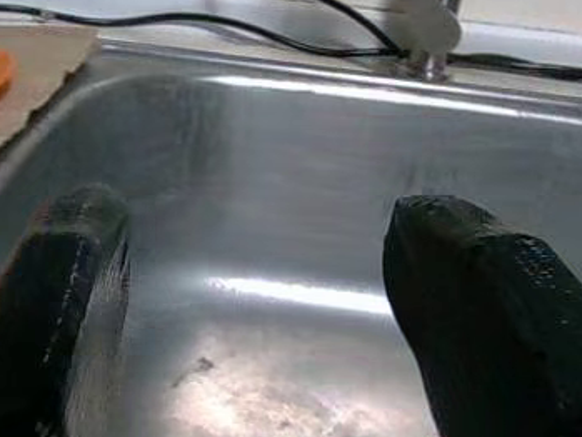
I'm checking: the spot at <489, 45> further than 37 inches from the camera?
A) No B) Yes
A)
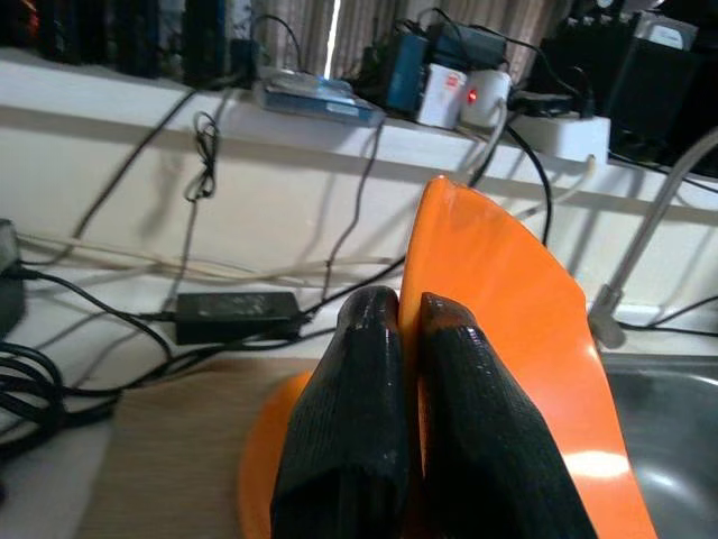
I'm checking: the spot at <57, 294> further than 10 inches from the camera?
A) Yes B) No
A)
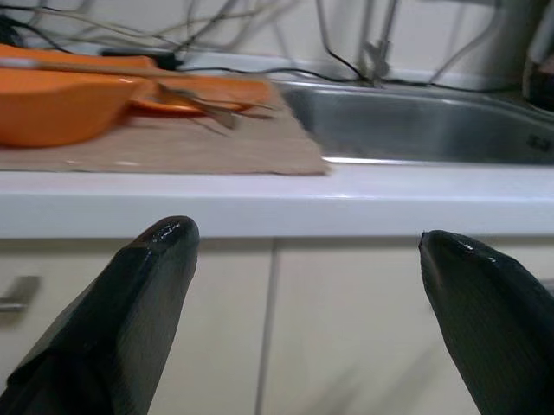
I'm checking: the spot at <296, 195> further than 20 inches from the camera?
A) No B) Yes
A)
